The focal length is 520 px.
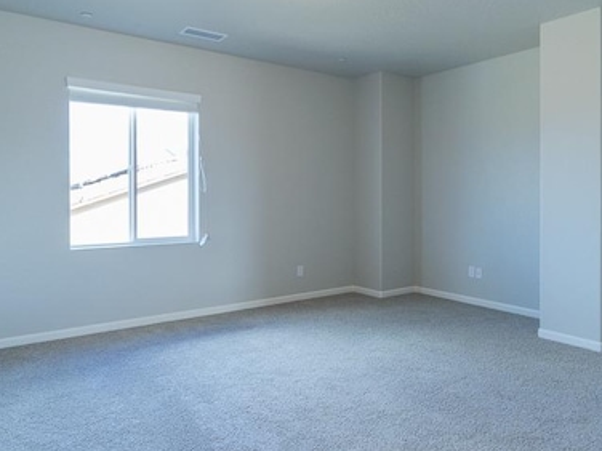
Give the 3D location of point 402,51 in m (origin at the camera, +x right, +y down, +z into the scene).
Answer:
(1.02, -1.74, 5.15)

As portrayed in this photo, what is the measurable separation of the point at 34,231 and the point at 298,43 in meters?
2.86

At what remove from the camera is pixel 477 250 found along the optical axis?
5610 millimetres

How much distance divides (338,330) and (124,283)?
1.99 metres

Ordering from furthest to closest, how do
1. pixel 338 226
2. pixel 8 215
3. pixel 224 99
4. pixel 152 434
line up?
pixel 338 226 → pixel 224 99 → pixel 8 215 → pixel 152 434

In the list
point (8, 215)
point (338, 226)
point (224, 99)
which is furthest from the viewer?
point (338, 226)

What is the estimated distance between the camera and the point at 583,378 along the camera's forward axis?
3.35 m

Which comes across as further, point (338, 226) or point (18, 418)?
point (338, 226)

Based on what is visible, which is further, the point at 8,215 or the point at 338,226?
the point at 338,226

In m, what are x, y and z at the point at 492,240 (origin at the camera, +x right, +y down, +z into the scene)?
(2.04, 0.16, 5.46)

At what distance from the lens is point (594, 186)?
12.8ft

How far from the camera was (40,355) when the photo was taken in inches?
154

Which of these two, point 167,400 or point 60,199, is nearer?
point 167,400

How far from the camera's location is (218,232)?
528 cm

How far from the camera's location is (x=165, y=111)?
496 centimetres

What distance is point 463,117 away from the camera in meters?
5.72

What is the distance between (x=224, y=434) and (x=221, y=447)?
137mm

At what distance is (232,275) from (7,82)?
8.65 ft

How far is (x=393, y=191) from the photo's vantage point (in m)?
6.10

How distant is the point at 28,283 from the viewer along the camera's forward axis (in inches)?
167

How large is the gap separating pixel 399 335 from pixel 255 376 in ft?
5.03

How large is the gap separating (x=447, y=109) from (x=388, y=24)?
6.17 ft

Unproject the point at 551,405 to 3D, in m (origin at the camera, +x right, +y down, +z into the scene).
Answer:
(1.44, 1.03, 2.93)
